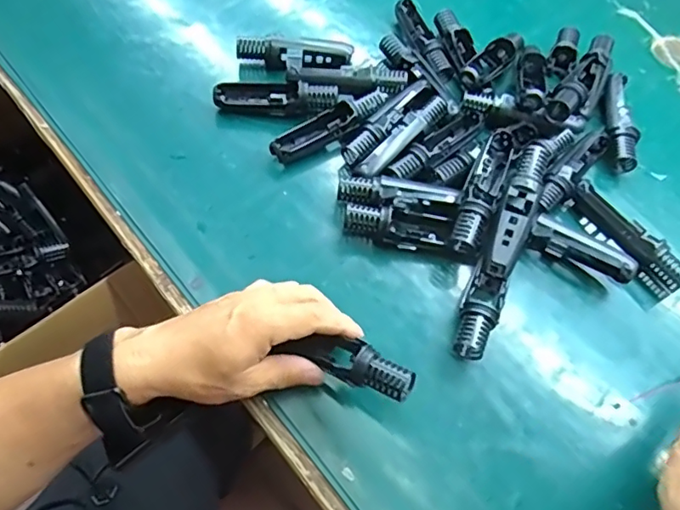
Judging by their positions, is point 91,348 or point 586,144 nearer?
point 91,348

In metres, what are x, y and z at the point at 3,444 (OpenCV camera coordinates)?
(-0.216, 0.122, 0.339)

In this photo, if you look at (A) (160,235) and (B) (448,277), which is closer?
(A) (160,235)

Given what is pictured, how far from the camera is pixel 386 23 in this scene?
62.1cm

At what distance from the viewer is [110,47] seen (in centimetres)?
59.8

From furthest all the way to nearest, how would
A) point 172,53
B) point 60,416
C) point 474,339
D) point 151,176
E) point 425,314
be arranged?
point 172,53 > point 151,176 > point 425,314 > point 474,339 > point 60,416

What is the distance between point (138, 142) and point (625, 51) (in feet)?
1.77

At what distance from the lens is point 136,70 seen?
567 millimetres

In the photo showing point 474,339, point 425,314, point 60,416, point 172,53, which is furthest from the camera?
point 172,53

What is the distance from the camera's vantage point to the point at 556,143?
20.42 inches

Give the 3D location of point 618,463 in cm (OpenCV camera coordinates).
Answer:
(20.7, 15.6, 40.8)

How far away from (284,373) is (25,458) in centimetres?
17.7

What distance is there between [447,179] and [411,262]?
0.269 ft

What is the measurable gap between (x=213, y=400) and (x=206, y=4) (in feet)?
1.57

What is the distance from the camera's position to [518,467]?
399mm

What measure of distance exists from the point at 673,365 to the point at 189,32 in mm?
569

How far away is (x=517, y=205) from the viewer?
1.517 ft

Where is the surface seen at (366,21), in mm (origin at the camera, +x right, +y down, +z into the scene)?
(30, -269, 621)

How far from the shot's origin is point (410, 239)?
466 millimetres

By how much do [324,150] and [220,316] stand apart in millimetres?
223

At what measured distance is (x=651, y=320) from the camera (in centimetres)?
46.6

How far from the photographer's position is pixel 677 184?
53.6cm

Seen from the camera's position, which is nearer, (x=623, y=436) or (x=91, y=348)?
(x=91, y=348)
